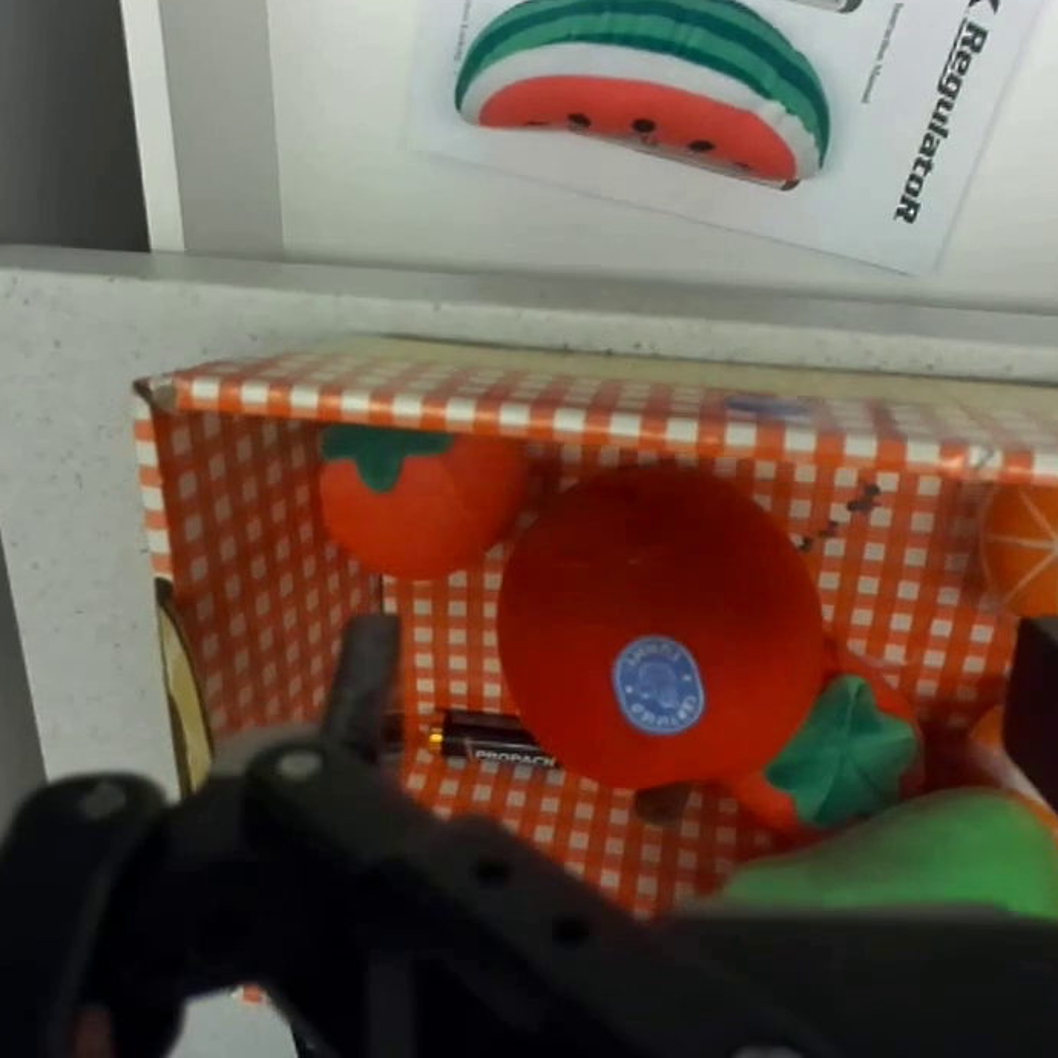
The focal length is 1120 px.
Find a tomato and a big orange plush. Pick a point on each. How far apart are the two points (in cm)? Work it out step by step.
Tomato: pixel (419, 506), depth ≈ 27.8 cm
Big orange plush: pixel (646, 568), depth ≈ 26.3 cm
Offset in the image plane ≈ 5.6 cm
Depth offset = 27.8 - 26.3 = 1.5 cm
Straight-line distance = √(offset in the image plane² + depth offset²) = √(5.6² + 1.5²) = 5.8 cm
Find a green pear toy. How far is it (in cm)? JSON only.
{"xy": [925, 860], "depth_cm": 25.2}
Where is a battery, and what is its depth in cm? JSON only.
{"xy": [494, 741], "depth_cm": 35.6}
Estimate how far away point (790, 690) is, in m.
0.265
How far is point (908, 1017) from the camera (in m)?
0.085
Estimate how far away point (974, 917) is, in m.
0.096
